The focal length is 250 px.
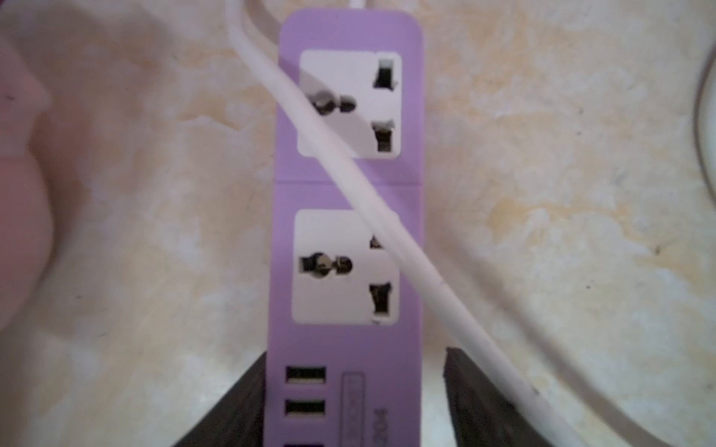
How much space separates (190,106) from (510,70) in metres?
0.15

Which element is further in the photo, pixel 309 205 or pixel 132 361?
pixel 132 361

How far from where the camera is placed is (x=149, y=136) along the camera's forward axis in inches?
4.44

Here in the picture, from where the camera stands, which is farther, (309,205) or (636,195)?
(636,195)

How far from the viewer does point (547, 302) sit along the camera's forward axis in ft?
0.36

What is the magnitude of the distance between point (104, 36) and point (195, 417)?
0.17m

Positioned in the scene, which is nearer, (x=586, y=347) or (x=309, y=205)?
(x=309, y=205)

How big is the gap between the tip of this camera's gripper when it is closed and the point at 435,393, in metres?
0.04

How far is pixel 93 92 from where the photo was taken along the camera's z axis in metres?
0.11

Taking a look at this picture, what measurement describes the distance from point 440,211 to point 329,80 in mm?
68

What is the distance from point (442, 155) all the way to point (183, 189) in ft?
0.39

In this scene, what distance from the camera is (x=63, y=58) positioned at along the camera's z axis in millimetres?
114

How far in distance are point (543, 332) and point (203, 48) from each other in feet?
0.64

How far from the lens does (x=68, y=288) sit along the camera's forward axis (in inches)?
4.30

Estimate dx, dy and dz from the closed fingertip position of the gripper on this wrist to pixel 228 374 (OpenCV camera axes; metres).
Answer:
(-0.058, 0.012, 0.013)

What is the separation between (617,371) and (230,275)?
0.17 metres

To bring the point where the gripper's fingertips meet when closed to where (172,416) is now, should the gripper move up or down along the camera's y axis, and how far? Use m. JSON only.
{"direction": "down", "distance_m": 0.028}

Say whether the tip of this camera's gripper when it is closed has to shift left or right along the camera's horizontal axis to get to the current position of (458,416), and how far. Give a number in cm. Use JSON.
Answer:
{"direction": "right", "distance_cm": 3.3}

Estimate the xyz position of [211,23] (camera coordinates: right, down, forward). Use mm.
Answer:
(-70, -85, 116)

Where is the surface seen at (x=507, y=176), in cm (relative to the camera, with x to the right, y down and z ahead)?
(6.6, -1.9, 11.4)

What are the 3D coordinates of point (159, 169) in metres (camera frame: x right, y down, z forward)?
(-0.091, -0.022, 0.112)

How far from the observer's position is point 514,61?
0.382ft

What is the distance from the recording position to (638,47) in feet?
0.39

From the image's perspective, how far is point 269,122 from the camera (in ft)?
0.37

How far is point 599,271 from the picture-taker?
112 millimetres
